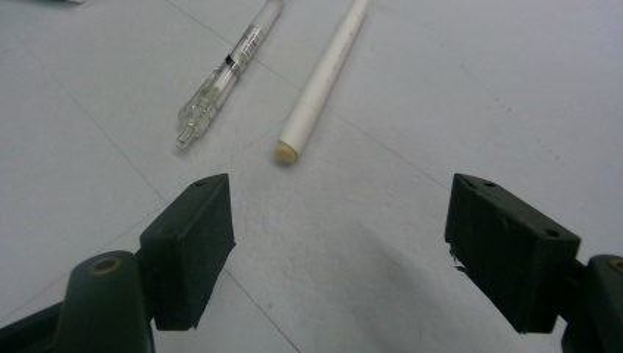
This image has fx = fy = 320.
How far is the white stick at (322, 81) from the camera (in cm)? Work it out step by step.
Real size ≈ 1.3 cm
Opposite edges: (311, 76), (332, 86)
Size in the image = √((332 - 311)² + (86 - 76)²) = 23 px
Distance = focal length · real size / size in the image = 320 · 1.3 / 23 = 18.1 cm
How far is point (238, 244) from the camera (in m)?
0.130
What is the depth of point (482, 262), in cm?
8.2
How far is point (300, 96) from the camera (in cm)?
17.9
